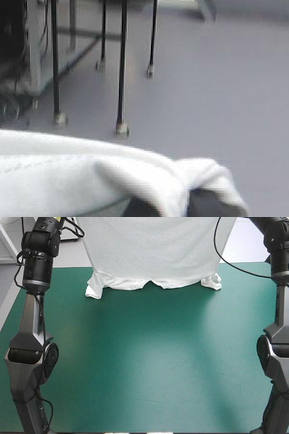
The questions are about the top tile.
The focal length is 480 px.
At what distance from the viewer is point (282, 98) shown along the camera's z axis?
3.18 meters

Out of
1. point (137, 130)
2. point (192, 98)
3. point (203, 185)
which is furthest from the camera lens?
point (192, 98)

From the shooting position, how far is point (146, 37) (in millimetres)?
4067

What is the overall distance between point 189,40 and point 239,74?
2.562ft

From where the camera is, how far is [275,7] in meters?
4.78

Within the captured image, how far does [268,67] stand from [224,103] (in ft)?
2.69

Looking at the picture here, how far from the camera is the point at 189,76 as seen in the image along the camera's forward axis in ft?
11.18

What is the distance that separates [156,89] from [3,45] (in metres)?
1.04

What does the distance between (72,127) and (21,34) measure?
60.9 cm

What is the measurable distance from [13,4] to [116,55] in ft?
3.79

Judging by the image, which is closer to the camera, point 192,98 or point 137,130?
point 137,130

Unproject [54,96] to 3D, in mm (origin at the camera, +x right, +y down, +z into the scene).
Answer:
(-487, -67, 2624)

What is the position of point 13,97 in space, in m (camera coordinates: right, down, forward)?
(-0.725, -0.063, 2.705)

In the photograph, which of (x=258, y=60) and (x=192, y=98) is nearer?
(x=192, y=98)

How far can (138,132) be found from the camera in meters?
2.65

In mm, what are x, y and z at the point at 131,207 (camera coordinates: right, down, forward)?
(-3, 21, 104)

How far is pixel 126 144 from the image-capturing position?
99.60 inches

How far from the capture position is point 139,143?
100.56 inches

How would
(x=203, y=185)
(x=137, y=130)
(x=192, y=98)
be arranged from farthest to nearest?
(x=192, y=98) → (x=137, y=130) → (x=203, y=185)

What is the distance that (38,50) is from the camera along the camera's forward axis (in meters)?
2.69

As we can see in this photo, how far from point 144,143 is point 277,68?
1.61 meters

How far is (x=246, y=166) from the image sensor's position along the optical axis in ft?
8.00

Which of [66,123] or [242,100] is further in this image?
[242,100]
